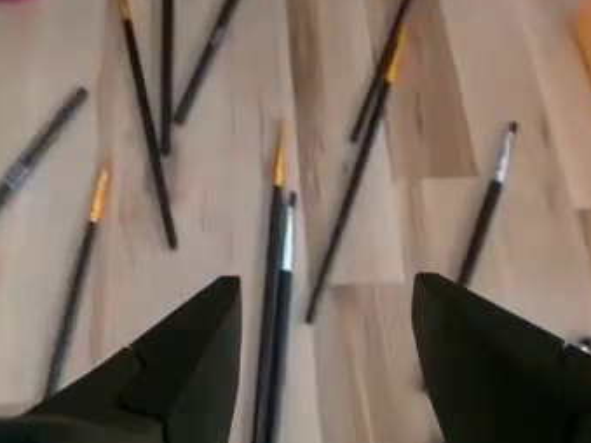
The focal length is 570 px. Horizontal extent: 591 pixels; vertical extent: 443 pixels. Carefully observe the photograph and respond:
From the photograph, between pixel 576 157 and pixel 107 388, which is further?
pixel 576 157

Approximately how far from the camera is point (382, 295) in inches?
9.96

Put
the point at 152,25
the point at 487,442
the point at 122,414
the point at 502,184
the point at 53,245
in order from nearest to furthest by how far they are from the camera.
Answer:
the point at 122,414, the point at 487,442, the point at 53,245, the point at 502,184, the point at 152,25

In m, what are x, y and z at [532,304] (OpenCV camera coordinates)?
(0.106, 0.037, 0.256)

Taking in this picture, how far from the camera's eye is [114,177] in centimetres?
26.4

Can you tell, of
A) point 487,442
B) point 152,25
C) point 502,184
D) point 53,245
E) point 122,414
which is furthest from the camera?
point 152,25

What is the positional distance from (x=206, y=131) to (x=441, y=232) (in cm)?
12.3

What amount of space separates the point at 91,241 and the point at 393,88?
16.7cm

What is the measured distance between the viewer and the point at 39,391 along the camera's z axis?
22.8 centimetres

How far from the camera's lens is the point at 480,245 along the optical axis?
0.856 feet

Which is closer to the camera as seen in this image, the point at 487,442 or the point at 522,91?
the point at 487,442

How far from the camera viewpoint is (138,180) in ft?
0.867

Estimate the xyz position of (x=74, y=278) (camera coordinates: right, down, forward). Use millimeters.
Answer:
(-96, 24, 244)

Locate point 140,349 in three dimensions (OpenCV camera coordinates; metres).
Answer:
(-0.020, 0.017, 0.074)

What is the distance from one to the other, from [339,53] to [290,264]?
0.121 m

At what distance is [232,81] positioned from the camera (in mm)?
287

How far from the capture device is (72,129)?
0.889 feet

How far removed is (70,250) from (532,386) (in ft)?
0.734

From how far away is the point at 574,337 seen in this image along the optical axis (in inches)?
9.92

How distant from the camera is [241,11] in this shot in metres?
0.303

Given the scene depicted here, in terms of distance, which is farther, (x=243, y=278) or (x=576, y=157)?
(x=576, y=157)

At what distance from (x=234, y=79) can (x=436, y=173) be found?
4.42 inches
